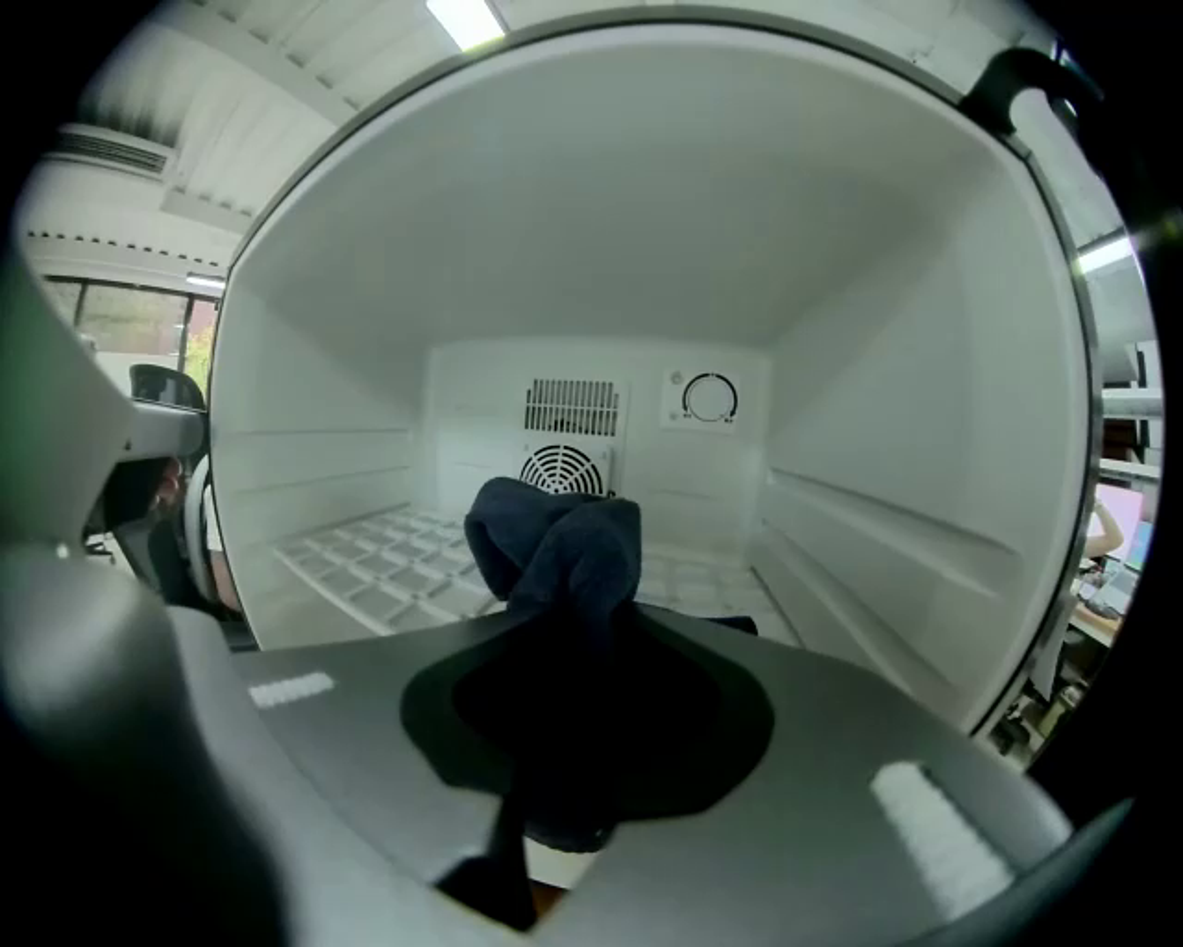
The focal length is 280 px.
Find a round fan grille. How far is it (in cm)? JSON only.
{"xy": [568, 472], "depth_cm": 24.5}
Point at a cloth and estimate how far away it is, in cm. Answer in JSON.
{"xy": [553, 537], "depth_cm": 10.7}
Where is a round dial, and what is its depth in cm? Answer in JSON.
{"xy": [708, 398], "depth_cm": 21.8}
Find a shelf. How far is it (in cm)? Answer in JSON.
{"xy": [379, 557], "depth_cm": 16.9}
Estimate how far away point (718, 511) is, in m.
0.226
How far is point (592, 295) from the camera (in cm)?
16.2
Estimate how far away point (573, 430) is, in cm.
25.0
